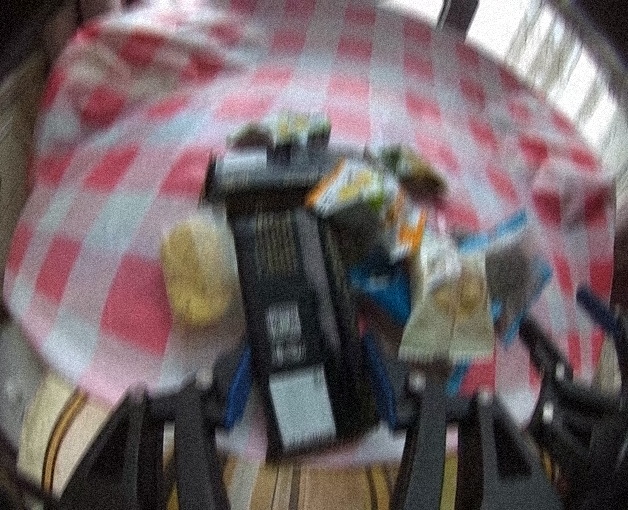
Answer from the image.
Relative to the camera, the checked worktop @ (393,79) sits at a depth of 27.1 cm.
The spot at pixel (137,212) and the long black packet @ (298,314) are 14.9 cm apart.
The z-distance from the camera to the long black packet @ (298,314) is 10.6 cm.
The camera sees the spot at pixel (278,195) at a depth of 14.3 cm.
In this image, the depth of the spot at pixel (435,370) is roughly 11.8 cm.
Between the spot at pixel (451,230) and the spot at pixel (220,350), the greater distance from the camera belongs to the spot at pixel (451,230).
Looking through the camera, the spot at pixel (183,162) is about 17.2 cm away.
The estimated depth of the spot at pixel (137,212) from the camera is 14.8 cm.
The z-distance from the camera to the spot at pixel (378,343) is 10.1 cm.
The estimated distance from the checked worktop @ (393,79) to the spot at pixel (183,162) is 32.8 cm.
